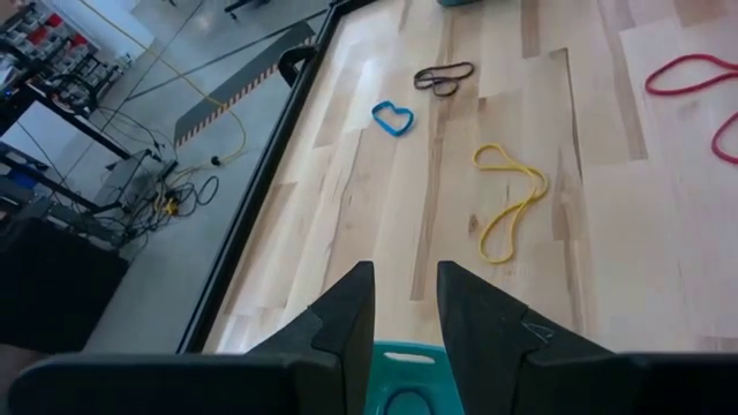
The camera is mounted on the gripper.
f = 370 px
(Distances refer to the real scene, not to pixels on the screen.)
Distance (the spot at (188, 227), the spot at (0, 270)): 0.9 metres.
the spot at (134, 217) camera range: 2.7 metres.
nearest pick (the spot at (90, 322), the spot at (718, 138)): The spot at (718, 138).
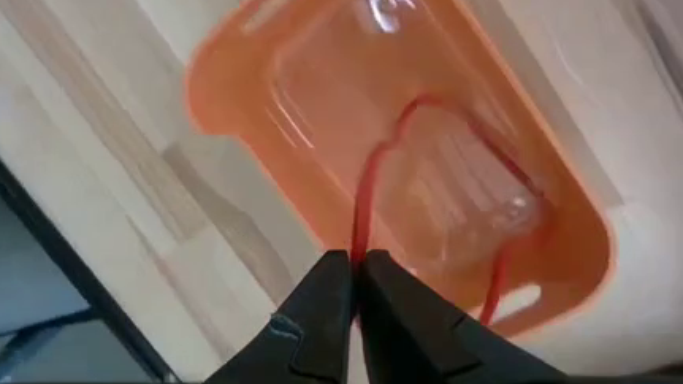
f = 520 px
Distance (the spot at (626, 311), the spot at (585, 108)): 0.1 metres.
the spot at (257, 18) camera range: 0.2 metres.
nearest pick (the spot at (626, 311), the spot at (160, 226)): The spot at (626, 311).
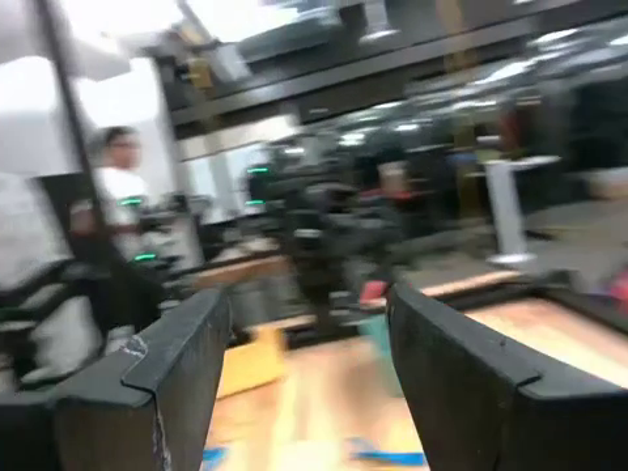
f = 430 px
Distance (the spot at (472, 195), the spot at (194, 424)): 4.5 metres.
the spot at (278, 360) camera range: 0.6 metres.
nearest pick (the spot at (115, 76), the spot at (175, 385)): The spot at (175, 385).
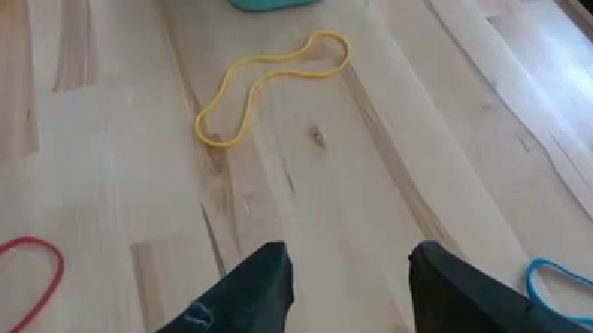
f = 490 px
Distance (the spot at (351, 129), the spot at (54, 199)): 0.2 metres.
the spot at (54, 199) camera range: 0.3 metres.
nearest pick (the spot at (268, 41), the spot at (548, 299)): The spot at (548, 299).
